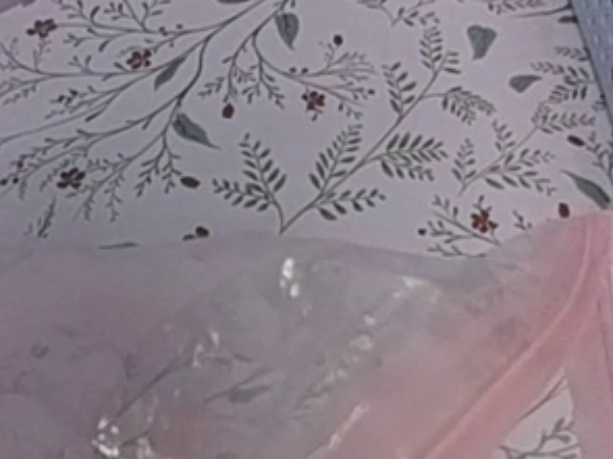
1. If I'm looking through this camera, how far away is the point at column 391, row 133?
Maybe 379 mm.
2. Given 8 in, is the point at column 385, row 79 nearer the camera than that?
no
